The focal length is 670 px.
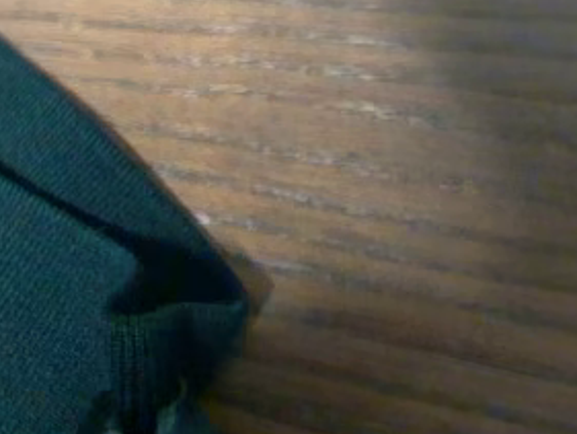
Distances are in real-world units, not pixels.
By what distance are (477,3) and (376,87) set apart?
0.073ft

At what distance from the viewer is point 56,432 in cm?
9.8

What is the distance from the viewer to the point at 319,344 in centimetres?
10.6

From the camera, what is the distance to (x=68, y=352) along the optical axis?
0.101 m

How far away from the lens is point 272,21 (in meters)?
0.122

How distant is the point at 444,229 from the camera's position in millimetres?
111

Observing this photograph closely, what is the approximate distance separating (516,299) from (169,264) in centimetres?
5.2

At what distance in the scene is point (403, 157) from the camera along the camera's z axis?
114 mm

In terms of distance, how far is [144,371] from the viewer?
9.3 centimetres

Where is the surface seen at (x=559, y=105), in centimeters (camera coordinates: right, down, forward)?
(4.1, -1.8, 11.5)

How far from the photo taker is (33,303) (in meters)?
0.104

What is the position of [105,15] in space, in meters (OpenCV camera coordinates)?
(-0.035, -0.039, 0.124)

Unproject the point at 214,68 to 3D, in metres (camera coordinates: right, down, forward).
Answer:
(-0.013, -0.027, 0.120)

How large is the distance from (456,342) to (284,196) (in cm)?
3.4

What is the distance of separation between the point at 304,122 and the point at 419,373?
0.143 ft

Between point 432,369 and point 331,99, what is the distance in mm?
46

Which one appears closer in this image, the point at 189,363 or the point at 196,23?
the point at 189,363

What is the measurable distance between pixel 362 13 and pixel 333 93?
1.6 centimetres

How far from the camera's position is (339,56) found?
0.392 ft
